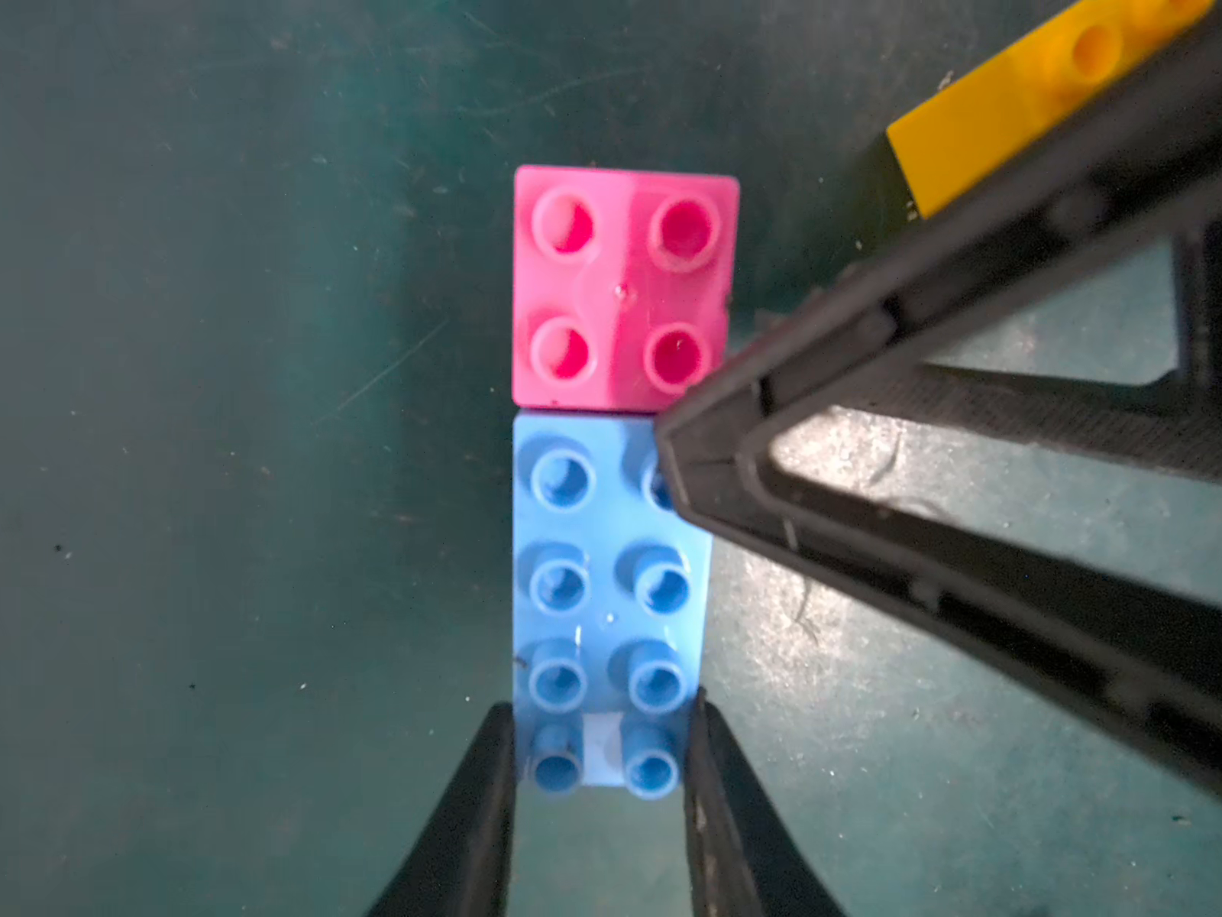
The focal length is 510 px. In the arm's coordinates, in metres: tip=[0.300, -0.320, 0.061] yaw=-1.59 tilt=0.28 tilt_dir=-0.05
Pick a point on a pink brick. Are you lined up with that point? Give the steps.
Pink brick: at (624, 284)
Where the gripper would land: (600, 737)
Gap right in the image ≈ 0.004 m
Gap up in the image ≈ 0.076 m
Image right, in the arm's axes = (cos(yaw), sin(yaw)) = (cos(-1.59), sin(-1.59)) = (-0.019, -1.000)
Image up, in the arm's axes = (-sin(yaw), cos(yaw)) = (1.000, -0.019)
Move = gap right × image right + gap up × image up = 0.004 × (-0.019, -1.000) + 0.076 × (1.000, -0.019) = (0.076, -0.005) m
Target = tip + move = (0.300, -0.320) + (0.076, -0.005) = (0.376, -0.325) m
Distance to move = √(0.076² + (-0.005)²) = 0.076 m
Lined up (within 0.02 m)? 0.076 ≥ 0.02, so no
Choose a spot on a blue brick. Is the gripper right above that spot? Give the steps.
Blue brick: at (609, 586)
Where the gripper would land: (600, 737)
Gap right in the image ≈ 0.001 m
Gap up in the image ≈ 0.030 m
Image right, in the arm's axes = (cos(yaw), sin(yaw)) = (cos(-1.59), sin(-1.59)) = (-0.019, -1.000)
Image up, in the arm's axes = (-sin(yaw), cos(yaw)) = (1.000, -0.019)
Move = gap right × image right + gap up × image up = 0.001 × (-0.019, -1.000) + 0.030 × (1.000, -0.019) = (0.030, -0.002) m
Target = tip + move = (0.300, -0.320) + (0.030, -0.002) = (0.330, -0.322) m
Distance to move = √(0.030² + (-0.002)²) = 0.030 m
Lined up (within 0.02 m)? 0.030 ≥ 0.02, so no
